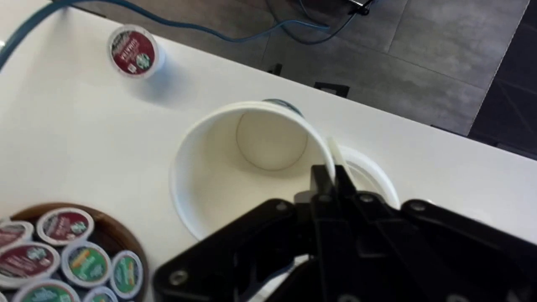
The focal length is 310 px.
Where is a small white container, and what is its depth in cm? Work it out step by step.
Position in the image: (136, 55)
Edge pixels: (113, 67), (153, 37)
Size in the image = √((153 − 113)² + (67 − 37)²) = 50 px
Physical size ≈ 4.9 cm
Depth = focal length × physical size ÷ size in the image = 310 × 4.9 ÷ 50 = 30.4 cm
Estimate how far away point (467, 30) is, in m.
1.191
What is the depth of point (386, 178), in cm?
39.4
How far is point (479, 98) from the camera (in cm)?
125.6
